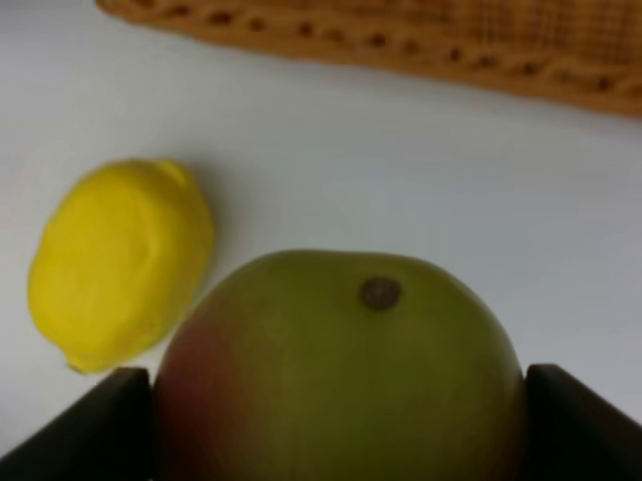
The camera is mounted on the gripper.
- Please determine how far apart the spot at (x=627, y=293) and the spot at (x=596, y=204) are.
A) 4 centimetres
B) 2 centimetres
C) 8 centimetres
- A) 4 centimetres
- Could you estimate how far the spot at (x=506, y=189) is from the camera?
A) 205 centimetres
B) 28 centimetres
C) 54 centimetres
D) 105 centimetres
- B) 28 centimetres
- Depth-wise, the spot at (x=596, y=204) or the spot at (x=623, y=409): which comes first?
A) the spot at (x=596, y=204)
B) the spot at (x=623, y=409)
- B) the spot at (x=623, y=409)
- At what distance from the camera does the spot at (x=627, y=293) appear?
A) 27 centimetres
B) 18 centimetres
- A) 27 centimetres
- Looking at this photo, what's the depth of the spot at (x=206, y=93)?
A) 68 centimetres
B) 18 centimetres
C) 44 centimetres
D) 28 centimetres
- D) 28 centimetres
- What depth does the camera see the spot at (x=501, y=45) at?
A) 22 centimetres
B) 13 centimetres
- A) 22 centimetres
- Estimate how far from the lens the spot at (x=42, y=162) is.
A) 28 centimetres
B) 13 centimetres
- A) 28 centimetres
